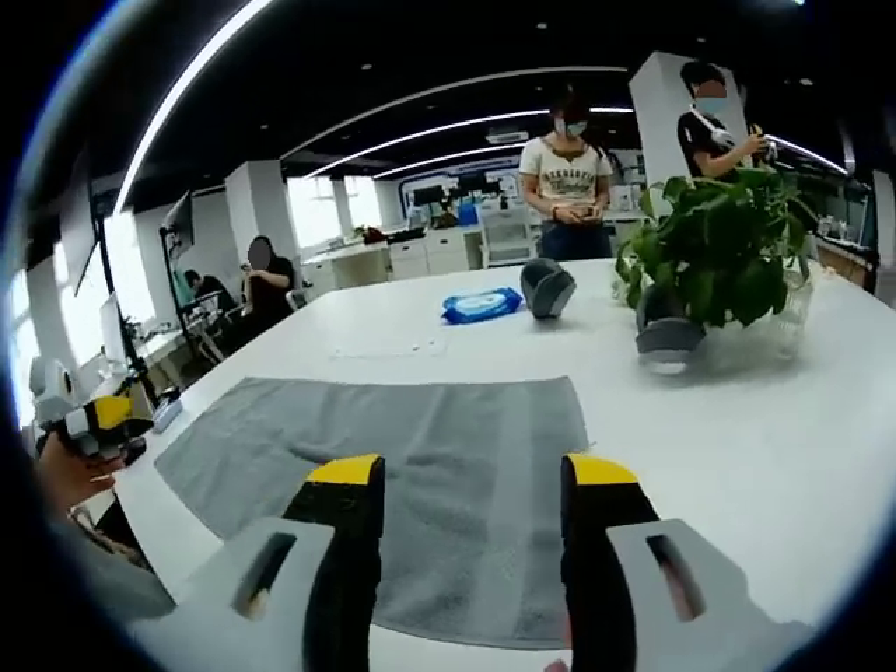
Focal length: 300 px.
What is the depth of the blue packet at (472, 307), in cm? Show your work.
Actual size: about 17.1 cm
Endpoints: (445, 312), (521, 299)
Apparent size = sqrt((521 - 445)^2 + (312 - 299)^2) = 77 px
Distance = focal length * actual size / apparent size = 300 * 17.1 / 77 = 66.6 cm
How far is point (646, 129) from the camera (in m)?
2.29
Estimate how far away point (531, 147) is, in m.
1.10
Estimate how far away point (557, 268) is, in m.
0.61
